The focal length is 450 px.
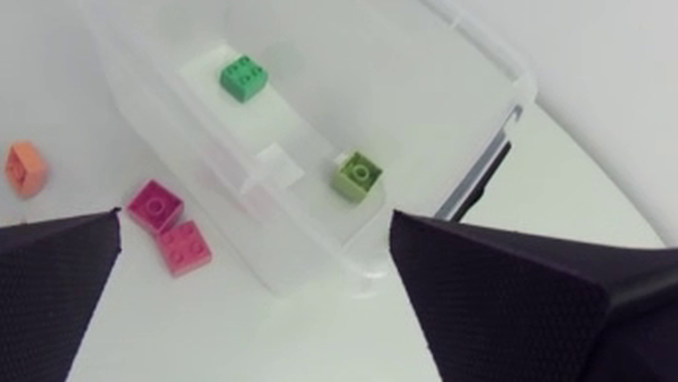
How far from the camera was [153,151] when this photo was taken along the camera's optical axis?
1.150 feet

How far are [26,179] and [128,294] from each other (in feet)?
0.388

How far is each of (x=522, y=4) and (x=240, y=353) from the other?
47.1cm

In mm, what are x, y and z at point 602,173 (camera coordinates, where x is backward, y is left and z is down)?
(-506, -343, -6)

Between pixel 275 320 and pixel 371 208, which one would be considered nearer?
pixel 275 320

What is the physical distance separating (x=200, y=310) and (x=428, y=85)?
9.01 inches

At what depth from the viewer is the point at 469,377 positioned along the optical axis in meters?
0.079

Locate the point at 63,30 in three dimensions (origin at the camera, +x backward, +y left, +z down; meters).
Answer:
(-0.372, 0.281, -0.158)

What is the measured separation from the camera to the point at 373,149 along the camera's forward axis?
0.379 metres

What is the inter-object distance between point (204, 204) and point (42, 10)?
0.971 feet

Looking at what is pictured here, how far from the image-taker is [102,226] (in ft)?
0.289

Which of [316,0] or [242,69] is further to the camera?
[242,69]

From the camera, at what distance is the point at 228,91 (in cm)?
39.7

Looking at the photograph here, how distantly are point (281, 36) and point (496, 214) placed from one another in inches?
10.56

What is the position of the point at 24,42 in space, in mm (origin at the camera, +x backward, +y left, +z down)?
(-352, 318, -142)

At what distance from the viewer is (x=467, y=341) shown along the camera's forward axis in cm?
7.9

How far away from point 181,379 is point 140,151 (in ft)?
0.622

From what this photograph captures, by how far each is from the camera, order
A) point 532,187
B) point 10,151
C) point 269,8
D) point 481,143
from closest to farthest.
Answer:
point 481,143 → point 10,151 → point 269,8 → point 532,187

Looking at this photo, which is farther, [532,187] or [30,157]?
[532,187]

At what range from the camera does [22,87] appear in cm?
33.3

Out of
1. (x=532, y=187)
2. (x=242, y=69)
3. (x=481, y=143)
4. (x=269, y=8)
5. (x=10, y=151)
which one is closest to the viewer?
(x=481, y=143)

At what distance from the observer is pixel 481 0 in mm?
502

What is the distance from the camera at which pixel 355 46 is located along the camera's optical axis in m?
0.318
